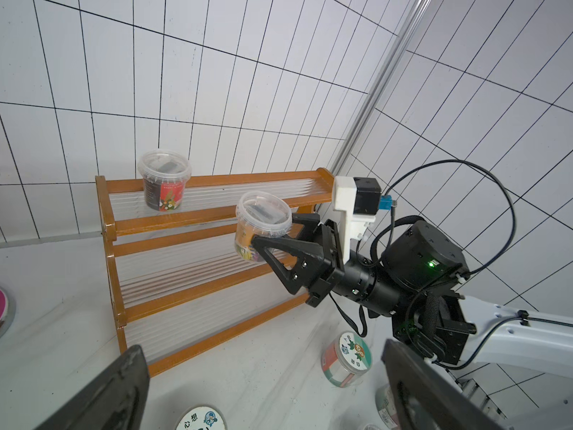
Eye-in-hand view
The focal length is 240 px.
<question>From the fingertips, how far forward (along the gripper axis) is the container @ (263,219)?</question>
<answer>approximately 18.5 centimeters</answer>
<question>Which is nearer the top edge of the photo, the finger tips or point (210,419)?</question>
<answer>the finger tips</answer>
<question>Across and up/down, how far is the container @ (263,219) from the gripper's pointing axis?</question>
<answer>right by 0.4 centimeters / down by 4.1 centimeters</answer>
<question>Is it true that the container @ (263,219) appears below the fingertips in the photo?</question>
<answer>no</answer>
